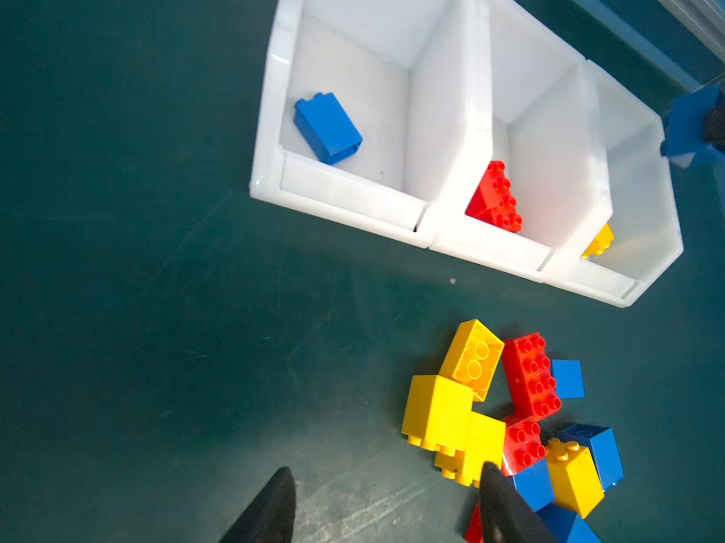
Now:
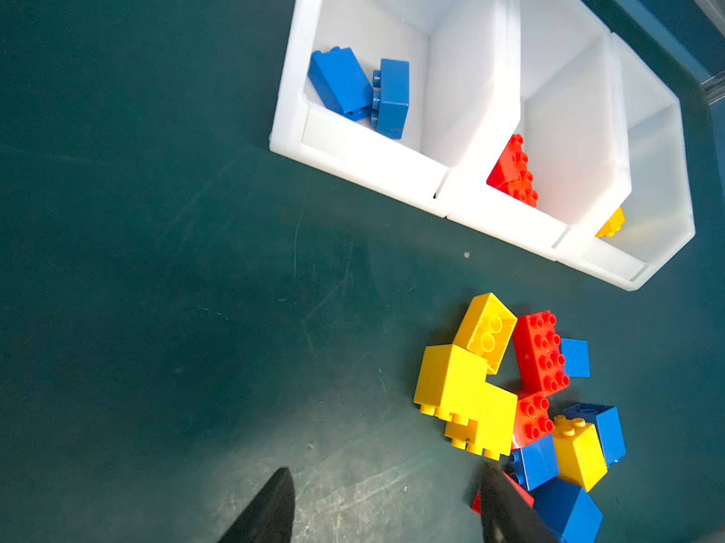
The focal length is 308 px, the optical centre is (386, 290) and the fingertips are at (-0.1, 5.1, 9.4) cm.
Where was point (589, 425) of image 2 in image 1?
[583, 448]
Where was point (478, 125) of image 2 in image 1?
[453, 160]
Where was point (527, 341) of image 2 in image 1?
[517, 365]
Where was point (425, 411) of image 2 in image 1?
[413, 442]
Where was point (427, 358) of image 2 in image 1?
[413, 388]
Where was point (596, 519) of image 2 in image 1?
out of view
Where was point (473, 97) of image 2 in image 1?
[447, 134]
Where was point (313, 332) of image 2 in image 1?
[298, 367]
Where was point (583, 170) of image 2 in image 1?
[564, 194]
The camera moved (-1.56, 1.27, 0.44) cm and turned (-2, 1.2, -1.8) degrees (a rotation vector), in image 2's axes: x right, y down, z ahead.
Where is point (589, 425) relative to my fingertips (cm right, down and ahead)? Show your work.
In image 1: (583, 448)
Lens distortion: small
Without the rotation = (583, 448) rotated by (2, -1.2, 1.8) degrees = (566, 439)
Disparity in x = 566 − 589 = -23 px
Pixels from centre = 566 − 386 = 180 px
Depth = (focal length × move right − pixels from centre × move ahead) ÷ disparity = (308 × (-1.56) − 180 × 0.44) ÷ (-23) = (-480.48 − 79.2) ÷ (-23) = -559.68 ÷ (-23) = 24.3 cm
Right of the camera ≈ 16.1 cm
Down from the camera ≈ 9.9 cm
From the fingertips = (right, down, depth) − fingertips = (16.1, 9.9, 24.3) − (-0.1, 5.1, 9.4) = (16.2, 4.8, 14.9) cm
If I closed now, would that point be between the fingertips? no
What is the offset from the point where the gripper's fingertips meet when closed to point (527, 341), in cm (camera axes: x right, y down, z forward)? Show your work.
In image 1: (517, 365)
Lens distortion: small
Without the rotation = (517, 365) rotated by (2, -1.2, 1.8) degrees = (506, 357)
Disparity in x = 506 − 527 = -21 px
Pixels from centre = 506 − 386 = 120 px
Depth = (focal length × move right − pixels from centre × move ahead) ÷ disparity = (308 × (-1.56) − 120 × 0.44) ÷ (-21) = (-480.48 − 52.8) ÷ (-21) = -533.28 ÷ (-21) = 25.4 cm
Right of the camera ≈ 11.7 cm
Down from the camera ≈ 3.9 cm
From the fingertips = (right, down, depth) − fingertips = (11.7, 3.9, 25.4) − (-0.1, 5.1, 9.4) = (11.8, -1.2, 16.0) cm
If I closed now, would that point be between the fingertips? no
